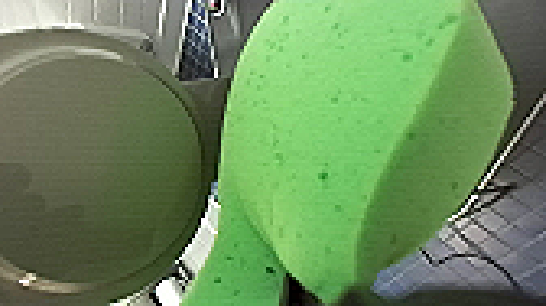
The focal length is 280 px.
[request] Depth ordering question: the surface at (x=79, y=109) in front of the surface at (x=524, y=174) relative to the camera? Yes or no?
[reply] Yes.
[request] Which would the camera see as farther away: the surface at (x=199, y=43) or the surface at (x=17, y=122)?
[reply] surface at (x=199, y=43)
[request] Is the surface at (x=40, y=43) more remote from the camera than the surface at (x=232, y=66)? Yes or no?
[reply] No.
[request] Estimate the distance from the camera to the surface at (x=34, y=56). I need it in centimetres. Number only.
[reply] 10.8
[request] What distance separates the surface at (x=524, y=174) from the surface at (x=17, y=122)? I need it in centimetres. Number only.
[reply] 84.7
